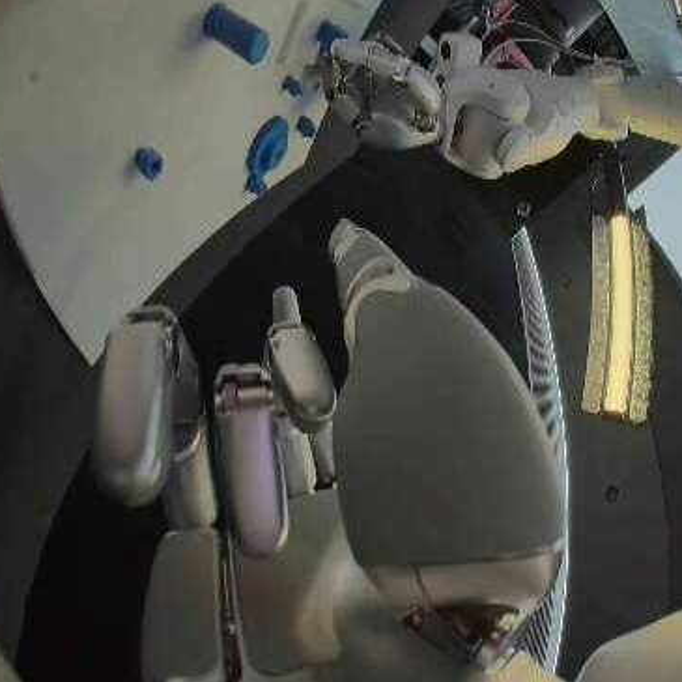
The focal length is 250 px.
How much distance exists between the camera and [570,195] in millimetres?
1655

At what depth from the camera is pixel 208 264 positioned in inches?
12.83

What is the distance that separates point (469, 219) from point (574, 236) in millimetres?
951

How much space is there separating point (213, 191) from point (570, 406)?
1690 mm

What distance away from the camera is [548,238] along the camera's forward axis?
1736 millimetres

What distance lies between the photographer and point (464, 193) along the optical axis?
1.93 metres

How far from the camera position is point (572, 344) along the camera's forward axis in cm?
118.2

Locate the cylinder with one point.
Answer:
(232, 32)

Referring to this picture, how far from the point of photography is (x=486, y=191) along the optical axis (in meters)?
2.10

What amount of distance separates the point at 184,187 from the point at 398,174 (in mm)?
1606

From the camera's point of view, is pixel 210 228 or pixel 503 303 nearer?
pixel 210 228

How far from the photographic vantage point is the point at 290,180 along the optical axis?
42.4cm

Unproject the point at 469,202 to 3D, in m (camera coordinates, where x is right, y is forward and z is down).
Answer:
(1.128, 1.920, -0.984)

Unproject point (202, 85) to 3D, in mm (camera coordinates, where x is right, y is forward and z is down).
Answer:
(-90, 115, -129)

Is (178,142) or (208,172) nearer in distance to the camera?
(178,142)

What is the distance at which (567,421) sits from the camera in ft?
3.35

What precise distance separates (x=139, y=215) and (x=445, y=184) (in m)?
2.15

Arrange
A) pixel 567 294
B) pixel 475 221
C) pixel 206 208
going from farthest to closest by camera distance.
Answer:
pixel 475 221 > pixel 567 294 > pixel 206 208
